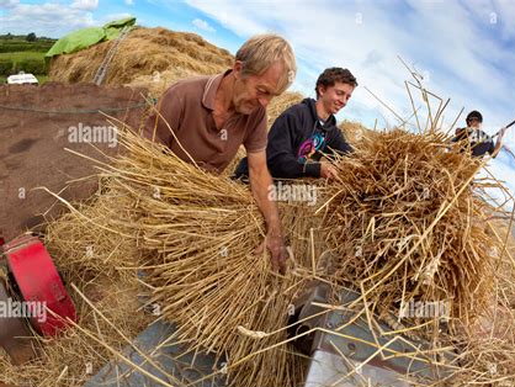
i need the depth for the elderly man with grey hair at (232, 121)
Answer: 2.31 m
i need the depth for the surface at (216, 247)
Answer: 1.91 m
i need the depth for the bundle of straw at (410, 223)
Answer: 1.73 m
